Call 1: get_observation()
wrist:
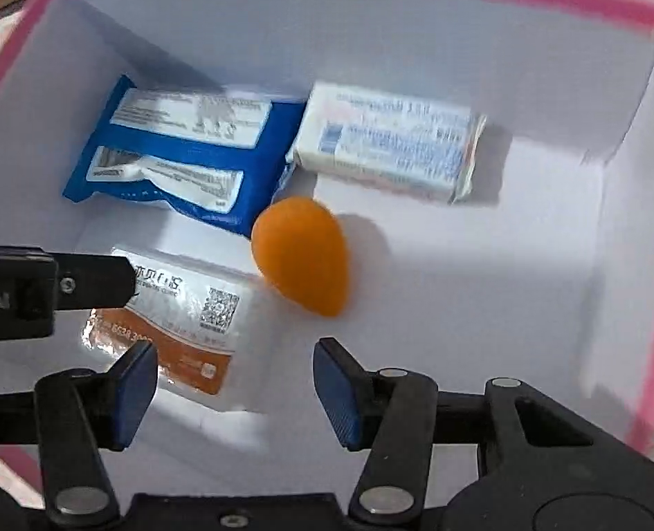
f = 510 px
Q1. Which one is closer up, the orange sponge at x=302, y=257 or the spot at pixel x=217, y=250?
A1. The orange sponge at x=302, y=257.

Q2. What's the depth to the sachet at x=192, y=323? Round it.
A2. Approx. 0.22 meters.

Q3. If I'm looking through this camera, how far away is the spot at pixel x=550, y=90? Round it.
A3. Approx. 0.19 meters.

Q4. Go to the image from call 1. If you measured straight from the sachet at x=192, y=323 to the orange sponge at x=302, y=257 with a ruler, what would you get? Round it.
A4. Approx. 0.06 meters.

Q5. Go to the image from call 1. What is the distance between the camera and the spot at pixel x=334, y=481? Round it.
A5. Approx. 0.22 meters.

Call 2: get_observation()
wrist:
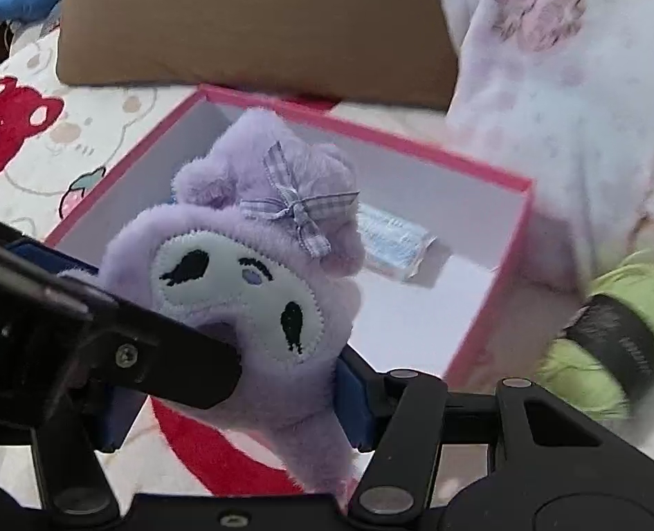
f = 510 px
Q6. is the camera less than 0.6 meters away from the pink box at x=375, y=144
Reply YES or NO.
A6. YES.

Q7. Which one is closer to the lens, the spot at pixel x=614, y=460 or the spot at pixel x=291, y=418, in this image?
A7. The spot at pixel x=614, y=460.

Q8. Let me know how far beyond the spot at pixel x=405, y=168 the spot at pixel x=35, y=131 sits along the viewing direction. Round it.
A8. Approx. 0.24 meters.

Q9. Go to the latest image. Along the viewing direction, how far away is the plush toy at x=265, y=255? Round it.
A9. Approx. 0.13 meters.

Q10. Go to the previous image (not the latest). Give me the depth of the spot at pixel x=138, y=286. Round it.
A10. Approx. 0.23 meters.

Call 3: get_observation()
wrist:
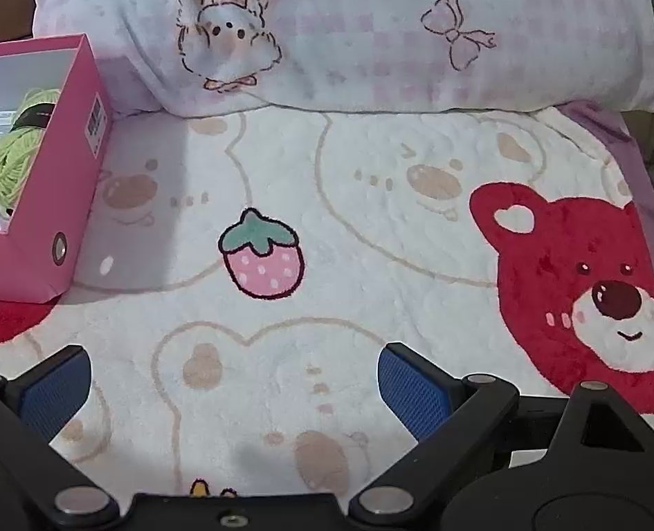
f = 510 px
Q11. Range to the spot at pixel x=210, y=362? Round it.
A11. Approx. 0.36 meters.

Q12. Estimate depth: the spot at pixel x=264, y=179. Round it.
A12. Approx. 0.44 meters.

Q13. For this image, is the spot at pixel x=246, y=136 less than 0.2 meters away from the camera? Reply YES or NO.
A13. NO.

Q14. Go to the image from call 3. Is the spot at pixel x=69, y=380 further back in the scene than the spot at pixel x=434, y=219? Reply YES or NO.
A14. NO.

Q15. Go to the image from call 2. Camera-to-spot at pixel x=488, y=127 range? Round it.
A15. Approx. 0.35 meters.

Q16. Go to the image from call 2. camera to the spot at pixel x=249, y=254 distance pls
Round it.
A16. Approx. 0.13 meters.

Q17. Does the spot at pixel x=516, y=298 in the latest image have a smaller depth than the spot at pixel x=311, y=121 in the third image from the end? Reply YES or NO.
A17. NO.

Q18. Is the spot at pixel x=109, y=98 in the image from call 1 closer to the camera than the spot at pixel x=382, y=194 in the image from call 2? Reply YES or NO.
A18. YES.

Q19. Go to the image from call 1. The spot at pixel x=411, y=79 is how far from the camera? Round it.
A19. Approx. 0.22 meters.

